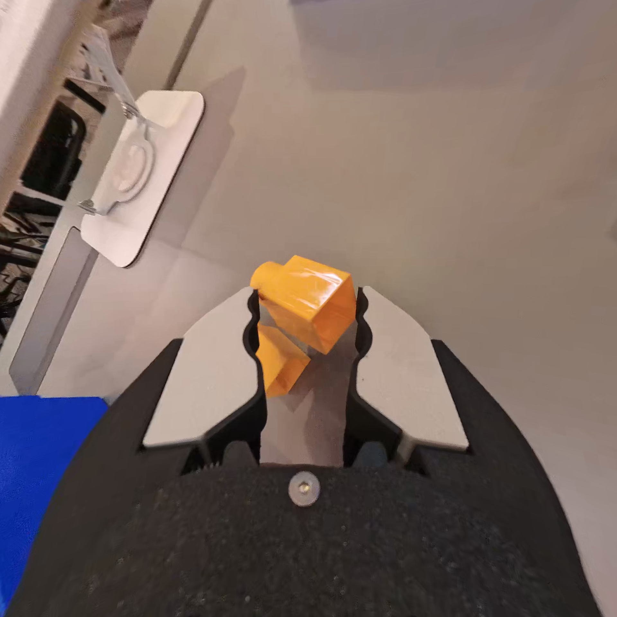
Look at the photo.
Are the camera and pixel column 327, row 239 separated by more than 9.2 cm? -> Yes.
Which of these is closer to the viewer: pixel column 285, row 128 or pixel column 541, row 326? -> Pixel column 541, row 326.
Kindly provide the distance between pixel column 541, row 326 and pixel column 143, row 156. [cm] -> 42.0 cm.
